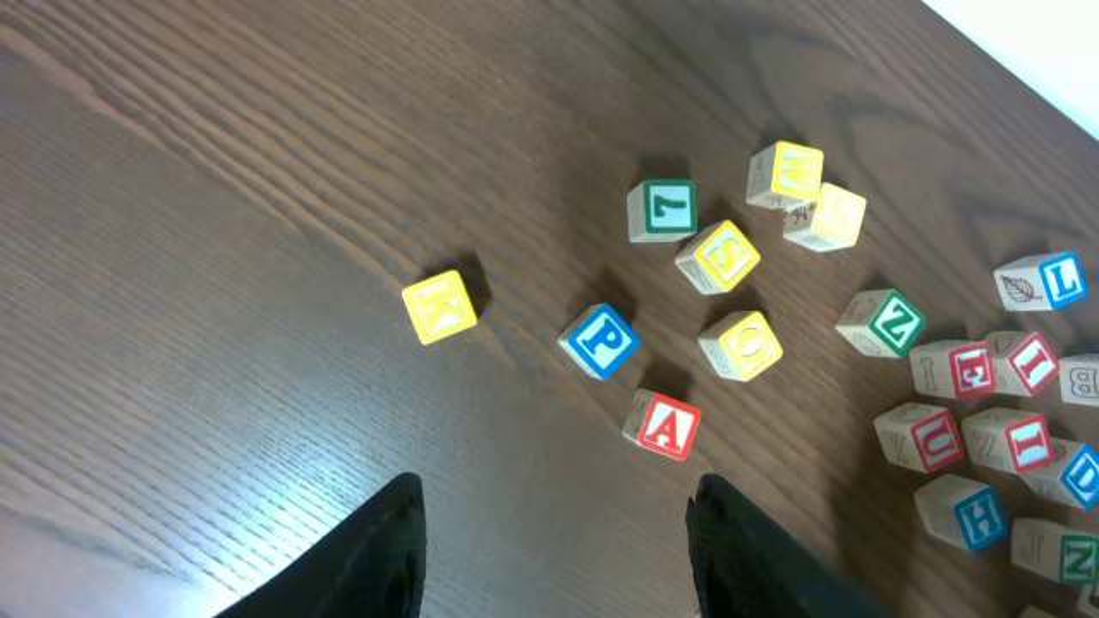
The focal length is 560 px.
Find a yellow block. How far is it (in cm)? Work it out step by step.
Pixel: (437, 299)
Endpoints: (410, 318), (468, 295)
Apparent span = √((468 - 410)² + (318 - 295)²) = 62 px
Real span ≈ 3.1 cm
Distance = focal length × real span / apparent span = 560 × 3.1 / 62 = 28.0 cm
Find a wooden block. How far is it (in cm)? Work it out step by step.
Pixel: (739, 342)
Endpoints: (713, 363), (770, 328)
Apparent span = √((770 - 713)² + (363 - 328)²) = 67 px
Real span ≈ 3.7 cm
Distance = focal length × real span / apparent span = 560 × 3.7 / 67 = 30.9 cm
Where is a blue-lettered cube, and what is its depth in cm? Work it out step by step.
Pixel: (959, 507)
Endpoints: (927, 529), (996, 495)
Apparent span = √((996 - 927)² + (529 - 495)²) = 77 px
Real span ≈ 4.4 cm
Distance = focal length × real span / apparent span = 560 × 4.4 / 77 = 32.0 cm
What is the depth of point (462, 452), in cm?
31.1
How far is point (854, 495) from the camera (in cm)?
34.9
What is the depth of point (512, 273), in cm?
31.9
